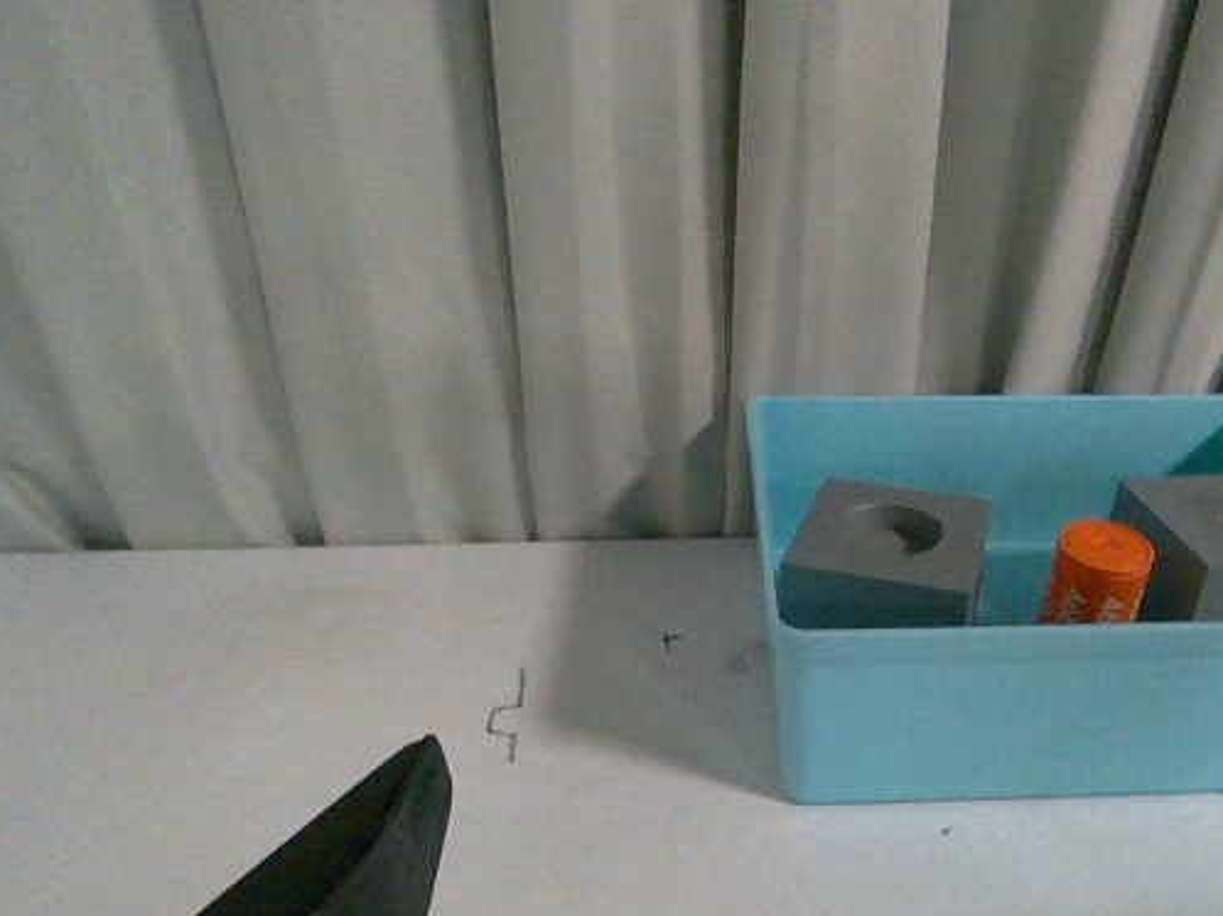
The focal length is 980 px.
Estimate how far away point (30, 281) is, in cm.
50.7
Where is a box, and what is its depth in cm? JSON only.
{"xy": [1106, 691], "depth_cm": 40.3}
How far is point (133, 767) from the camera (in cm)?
45.9
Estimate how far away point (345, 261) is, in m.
0.517
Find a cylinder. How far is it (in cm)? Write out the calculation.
Location: (1098, 570)
Edge pixels: (1054, 566), (1148, 586)
Size in pixels = √((1148 - 1054)² + (586 - 566)²) = 96 px
Actual size ≈ 4.2 cm
Distance = focal length · actual size / size in pixels = 980 · 4.2 / 96 = 42.9 cm
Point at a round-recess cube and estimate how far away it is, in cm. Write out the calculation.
Location: (885, 558)
Edge pixels: (788, 550), (981, 574)
Size in pixels = √((981 - 788)² + (574 - 550)²) = 194 px
Actual size ≈ 9.0 cm
Distance = focal length · actual size / size in pixels = 980 · 9.0 / 194 = 45.5 cm
